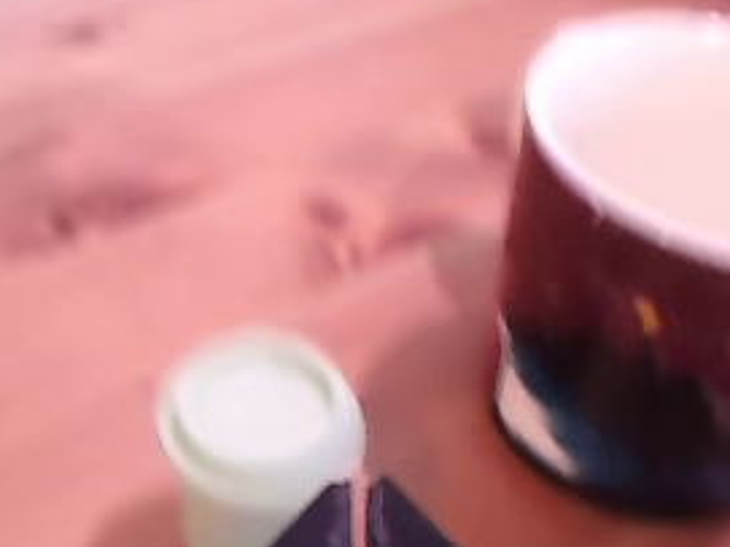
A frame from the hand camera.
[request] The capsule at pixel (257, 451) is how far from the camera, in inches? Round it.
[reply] 8 in
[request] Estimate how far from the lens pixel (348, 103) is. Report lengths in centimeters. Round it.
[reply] 37 cm
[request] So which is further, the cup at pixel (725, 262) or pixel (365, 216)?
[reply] Pixel (365, 216)
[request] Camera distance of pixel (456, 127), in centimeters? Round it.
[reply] 36 cm
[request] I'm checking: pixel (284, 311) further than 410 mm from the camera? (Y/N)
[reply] N
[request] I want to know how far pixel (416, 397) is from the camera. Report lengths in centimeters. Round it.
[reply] 28 cm
